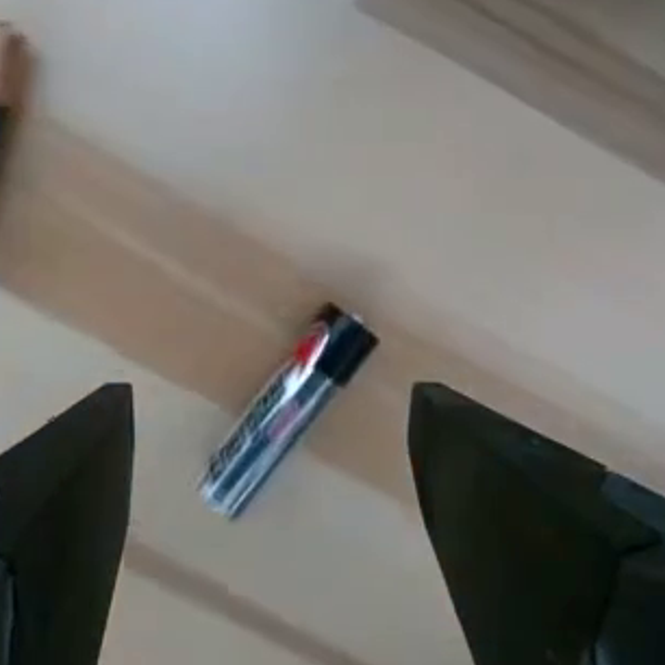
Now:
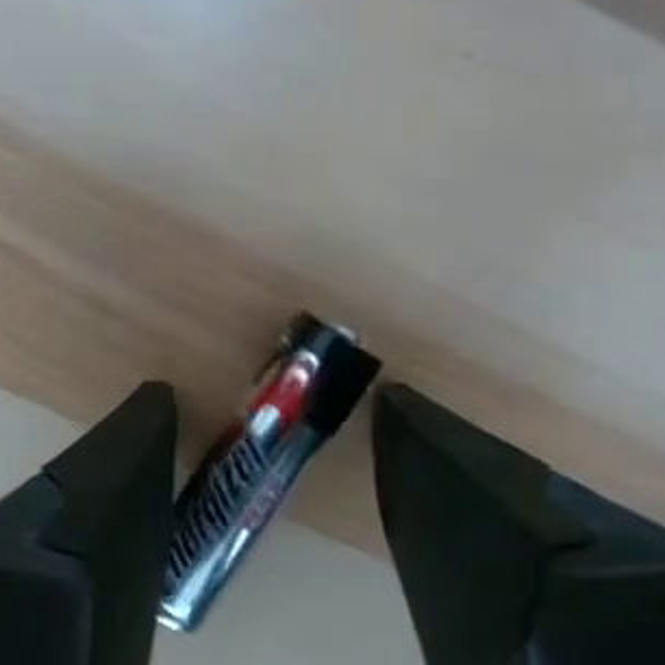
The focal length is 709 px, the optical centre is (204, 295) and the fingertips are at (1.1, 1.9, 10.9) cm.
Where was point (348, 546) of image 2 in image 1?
[351, 474]
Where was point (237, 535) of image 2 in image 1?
[270, 451]
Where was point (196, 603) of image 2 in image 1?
[238, 499]
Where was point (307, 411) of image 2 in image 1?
[324, 368]
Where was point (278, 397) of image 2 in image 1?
[311, 354]
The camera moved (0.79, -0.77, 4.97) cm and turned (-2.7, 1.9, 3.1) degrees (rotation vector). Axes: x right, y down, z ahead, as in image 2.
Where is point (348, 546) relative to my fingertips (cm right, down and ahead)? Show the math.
Same point in image 1: (351, 474)
Lens distortion: small
With the camera's turn undone = (351, 474) rotated by (2.7, -1.9, -3.1) degrees = (334, 430)
Parallax in y = 430 − 546 = -116 px
Pixels from centre = 430 − 295 = 135 px
Depth = (focal length × move down − pixels from centre × move ahead) ÷ parallax = (709 × (-0.77) − 135 × 4.97) ÷ (-116) = (-545.93 − 670.95) ÷ (-116) = -1216.88 ÷ (-116) = 10.5 cm
Right of the camera = (x − centre x) × depth ÷ focal length = (348 − 204) × 10.5 ÷ 709 = 2.1 cm
Down from the camera = (y − centre y) × depth ÷ focal length = (546 − 295) × 10.5 ÷ 709 = 3.7 cm
From the fingertips = (right, down, depth) − fingertips = (2.1, 3.7, 10.5) − (1.1, 1.9, 10.9) = (1.0, 1.8, -0.4) cm
Between the fingers? maybe
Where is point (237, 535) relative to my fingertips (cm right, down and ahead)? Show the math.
Same point in image 1: (270, 451)
Lens distortion: small
With the camera's turn undone = (270, 451) rotated by (2.7, -1.9, -3.1) degrees = (253, 413)
Parallax in y = 413 − 535 = -122 px
Pixels from centre = 413 − 295 = 118 px
Depth = (focal length × move down − pixels from centre × move ahead) ÷ parallax = (709 × (-0.77) − 118 × 4.97) ÷ (-122) = (-545.93 − 586.46) ÷ (-122) = -1132.39 ÷ (-122) = 9.3 cm
Right of the camera = (x − centre x) × depth ÷ focal length = (237 − 204) × 9.3 ÷ 709 = 0.4 cm
Down from the camera = (y − centre y) × depth ÷ focal length = (535 − 295) × 9.3 ÷ 709 = 3.1 cm
From the fingertips = (right, down, depth) − fingertips = (0.4, 3.1, 9.3) − (1.1, 1.9, 10.9) = (-0.7, 1.2, -1.6) cm
Between the fingers? yes
